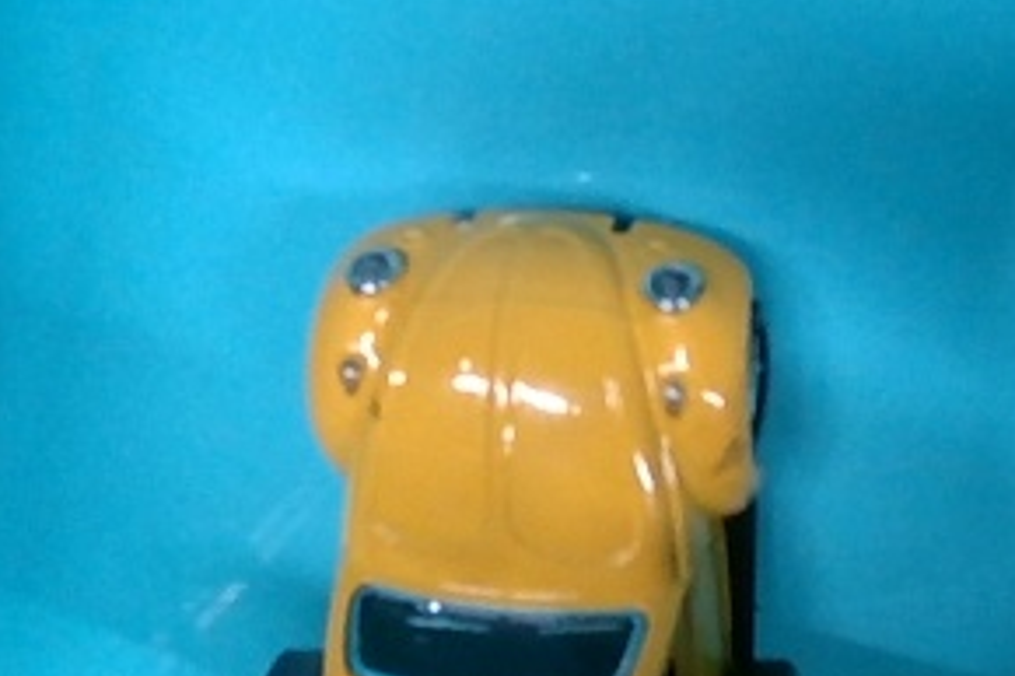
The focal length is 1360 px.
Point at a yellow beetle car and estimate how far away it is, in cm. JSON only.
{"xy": [530, 376], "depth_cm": 13.2}
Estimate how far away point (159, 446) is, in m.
0.173
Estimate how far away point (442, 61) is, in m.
0.152
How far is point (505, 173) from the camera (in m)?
0.155
